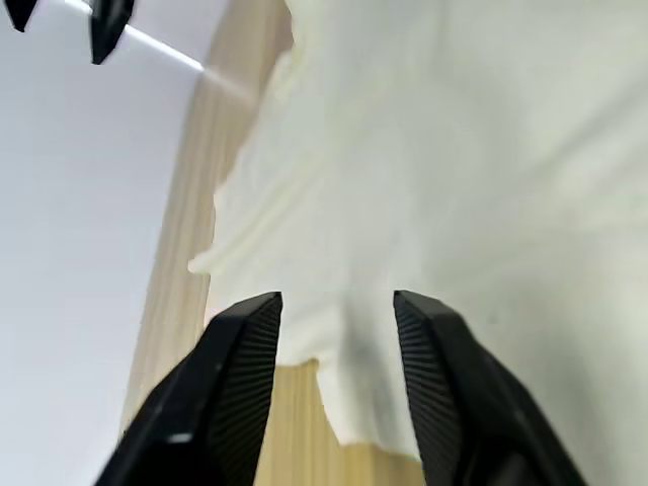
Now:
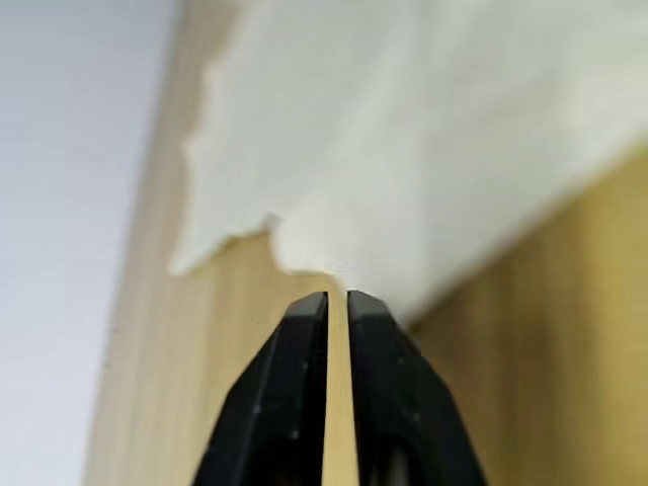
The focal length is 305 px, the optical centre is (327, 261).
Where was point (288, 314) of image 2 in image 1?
on the gripper
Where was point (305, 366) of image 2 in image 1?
on the gripper
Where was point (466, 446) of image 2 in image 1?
on the gripper
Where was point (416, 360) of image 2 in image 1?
on the gripper
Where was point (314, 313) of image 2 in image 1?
on the gripper
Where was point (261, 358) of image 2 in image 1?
on the gripper
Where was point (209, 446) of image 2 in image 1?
on the gripper
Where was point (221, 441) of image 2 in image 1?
on the gripper
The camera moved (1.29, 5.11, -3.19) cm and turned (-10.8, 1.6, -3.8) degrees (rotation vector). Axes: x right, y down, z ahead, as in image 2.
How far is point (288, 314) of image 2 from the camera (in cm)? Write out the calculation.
Match in image 1: it moves with the camera, so can't triangulate
Depth by eye ≈ 7.7 cm
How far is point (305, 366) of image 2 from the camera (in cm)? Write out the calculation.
Match in image 1: it moves with the camera, so can't triangulate
Depth by eye ≈ 6.3 cm
